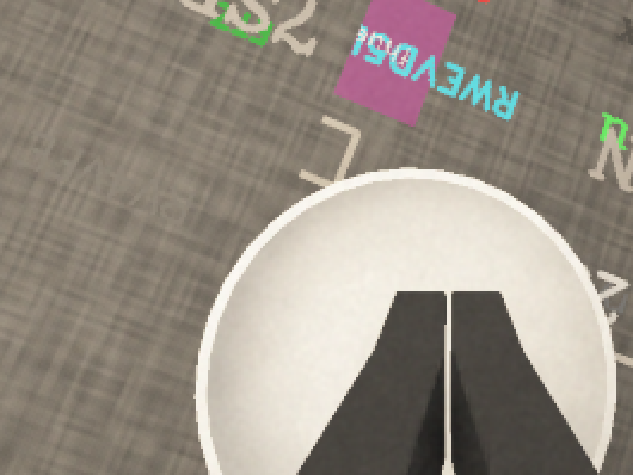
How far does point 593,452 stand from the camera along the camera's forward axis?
26.2 centimetres

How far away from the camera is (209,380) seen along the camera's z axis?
255 mm

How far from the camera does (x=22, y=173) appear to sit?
30.1 cm

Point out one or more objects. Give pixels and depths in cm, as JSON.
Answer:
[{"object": "bowl", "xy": [333, 318], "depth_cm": 30.1}]

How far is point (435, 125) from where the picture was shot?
31.3 centimetres

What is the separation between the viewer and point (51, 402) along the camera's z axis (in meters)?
0.30

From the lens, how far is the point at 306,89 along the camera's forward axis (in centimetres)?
31.1
